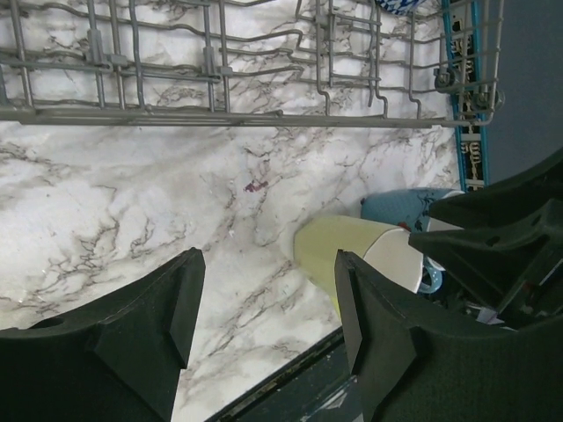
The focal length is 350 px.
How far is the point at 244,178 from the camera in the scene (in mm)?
332

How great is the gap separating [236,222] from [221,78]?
131 mm

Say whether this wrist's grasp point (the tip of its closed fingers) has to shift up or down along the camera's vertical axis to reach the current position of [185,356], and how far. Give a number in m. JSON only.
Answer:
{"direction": "down", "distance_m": 0.032}

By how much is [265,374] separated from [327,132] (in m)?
0.277

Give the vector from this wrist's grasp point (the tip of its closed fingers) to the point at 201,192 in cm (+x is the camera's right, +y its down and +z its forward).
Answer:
(-6.8, -4.0, 16.2)

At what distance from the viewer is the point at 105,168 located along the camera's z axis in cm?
26.7

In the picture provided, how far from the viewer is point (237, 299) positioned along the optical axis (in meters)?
0.349

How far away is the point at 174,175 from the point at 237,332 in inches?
6.79

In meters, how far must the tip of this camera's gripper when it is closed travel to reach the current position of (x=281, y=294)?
0.237

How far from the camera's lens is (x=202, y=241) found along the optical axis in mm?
319

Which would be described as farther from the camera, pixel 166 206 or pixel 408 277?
pixel 408 277

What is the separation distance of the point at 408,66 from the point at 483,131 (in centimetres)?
14.0

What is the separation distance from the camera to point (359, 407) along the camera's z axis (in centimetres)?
47.5

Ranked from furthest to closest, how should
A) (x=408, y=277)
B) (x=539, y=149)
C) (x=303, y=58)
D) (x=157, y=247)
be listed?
(x=539, y=149) → (x=303, y=58) → (x=408, y=277) → (x=157, y=247)

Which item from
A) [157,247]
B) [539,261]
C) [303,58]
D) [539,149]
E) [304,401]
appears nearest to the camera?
[539,261]

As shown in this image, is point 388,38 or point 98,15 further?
point 388,38

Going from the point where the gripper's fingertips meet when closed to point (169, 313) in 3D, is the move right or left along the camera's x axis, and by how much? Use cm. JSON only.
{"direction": "left", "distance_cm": 2.9}

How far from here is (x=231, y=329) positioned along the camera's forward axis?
351mm

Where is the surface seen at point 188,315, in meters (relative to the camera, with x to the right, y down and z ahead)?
(-0.036, 0.037, 0.128)

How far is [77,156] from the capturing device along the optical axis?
0.840ft

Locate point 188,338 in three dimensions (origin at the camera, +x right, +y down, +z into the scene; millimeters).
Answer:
(-36, 46, 129)

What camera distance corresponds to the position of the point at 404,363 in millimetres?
69

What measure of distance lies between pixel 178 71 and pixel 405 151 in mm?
294

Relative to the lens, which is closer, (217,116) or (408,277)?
(217,116)

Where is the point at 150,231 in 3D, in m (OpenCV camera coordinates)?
(-0.114, 0.014, 0.293)

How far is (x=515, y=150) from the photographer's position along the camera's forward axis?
1.671 feet

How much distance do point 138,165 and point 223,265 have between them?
0.120 metres
